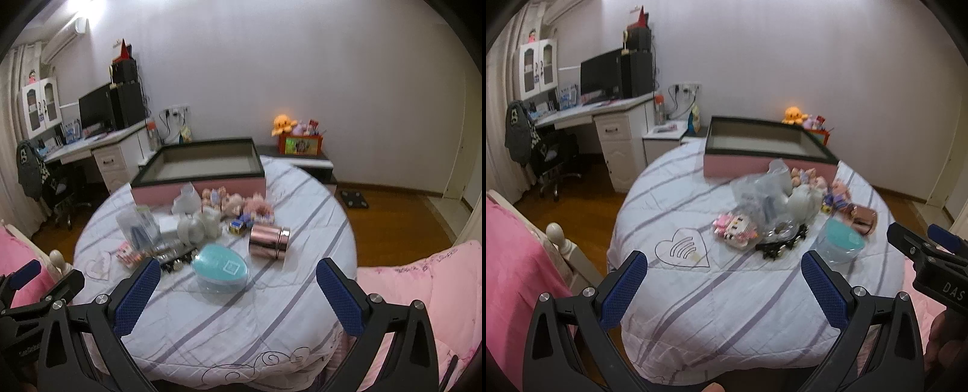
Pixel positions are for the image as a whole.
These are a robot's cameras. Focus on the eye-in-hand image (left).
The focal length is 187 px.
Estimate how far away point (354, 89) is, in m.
1.111
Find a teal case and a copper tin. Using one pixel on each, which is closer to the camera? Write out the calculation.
Teal case: at (221, 269), depth ≈ 21.1 cm
Copper tin: at (268, 243), depth ≈ 23.8 cm
Depths: 21.1 < 23.8
Answer: teal case
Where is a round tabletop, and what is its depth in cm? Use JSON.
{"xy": [271, 317], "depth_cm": 18.6}
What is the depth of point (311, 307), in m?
0.189
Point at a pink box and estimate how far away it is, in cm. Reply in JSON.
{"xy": [205, 169], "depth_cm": 48.7}
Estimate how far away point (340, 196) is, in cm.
155.1
